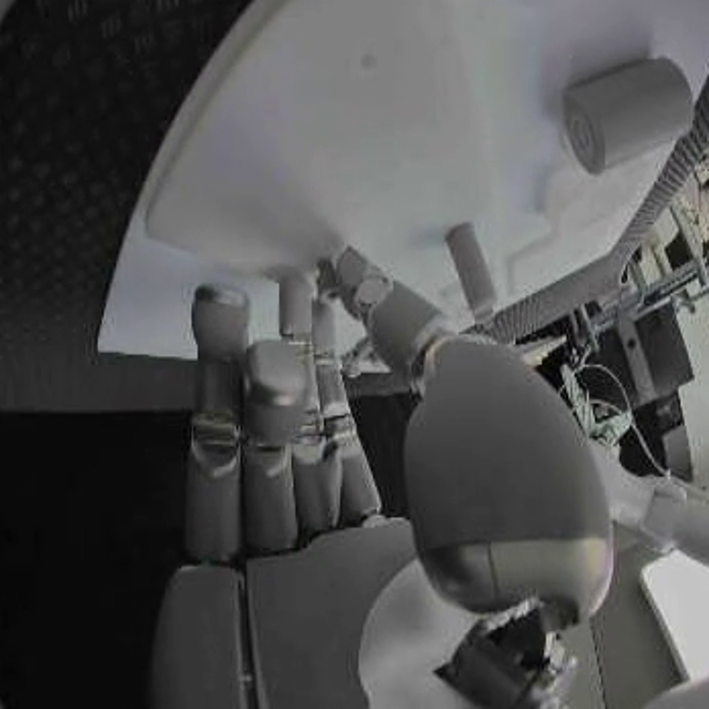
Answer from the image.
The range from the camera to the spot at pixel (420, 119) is 7.4cm.
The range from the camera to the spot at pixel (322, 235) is 11.2cm.
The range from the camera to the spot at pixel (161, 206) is 7.4cm.
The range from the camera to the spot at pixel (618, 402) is 83.8cm.
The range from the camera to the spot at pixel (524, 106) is 8.2cm.
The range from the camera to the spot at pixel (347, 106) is 6.6cm.
